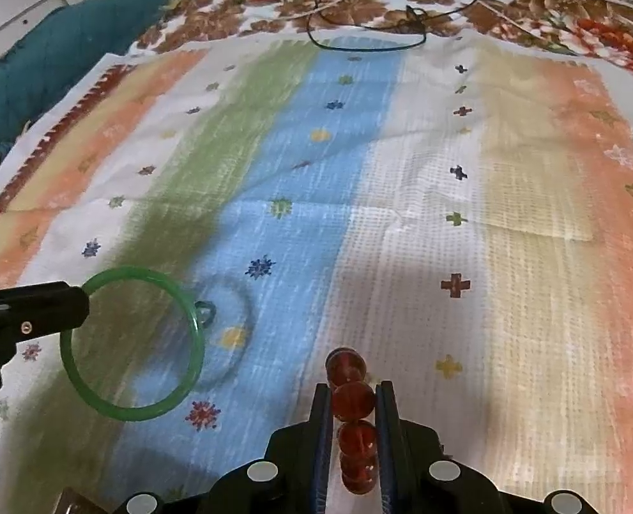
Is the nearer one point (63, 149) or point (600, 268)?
point (600, 268)

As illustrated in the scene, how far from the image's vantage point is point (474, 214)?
0.947 ft

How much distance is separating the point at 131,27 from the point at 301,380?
91.0 centimetres

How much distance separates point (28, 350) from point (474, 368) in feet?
1.183

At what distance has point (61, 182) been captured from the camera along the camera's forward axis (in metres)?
0.446

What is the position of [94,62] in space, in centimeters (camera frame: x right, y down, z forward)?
(-48.9, -43.4, 68.0)

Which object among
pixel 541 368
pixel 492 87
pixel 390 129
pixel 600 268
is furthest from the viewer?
pixel 492 87

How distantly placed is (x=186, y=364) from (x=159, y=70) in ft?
1.929

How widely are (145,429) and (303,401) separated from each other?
0.109 metres

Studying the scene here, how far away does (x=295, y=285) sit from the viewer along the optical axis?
276mm

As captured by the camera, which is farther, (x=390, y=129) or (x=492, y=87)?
(x=492, y=87)

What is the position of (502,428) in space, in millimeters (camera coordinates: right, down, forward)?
(104, 95, 188)

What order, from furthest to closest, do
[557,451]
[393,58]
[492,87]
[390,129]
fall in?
[393,58] > [492,87] > [390,129] > [557,451]

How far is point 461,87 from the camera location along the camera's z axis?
42.0 centimetres

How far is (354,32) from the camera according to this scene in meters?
0.580

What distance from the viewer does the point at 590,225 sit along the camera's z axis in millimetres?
267

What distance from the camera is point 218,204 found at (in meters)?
0.349

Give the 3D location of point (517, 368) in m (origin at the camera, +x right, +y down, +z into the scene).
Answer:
(0.121, 0.065, 0.209)

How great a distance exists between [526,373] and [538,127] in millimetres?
287

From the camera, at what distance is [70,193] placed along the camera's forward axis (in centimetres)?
41.9

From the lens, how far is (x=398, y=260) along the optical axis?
0.897 feet

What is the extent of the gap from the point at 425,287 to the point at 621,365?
0.149 m

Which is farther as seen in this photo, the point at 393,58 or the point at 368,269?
the point at 393,58
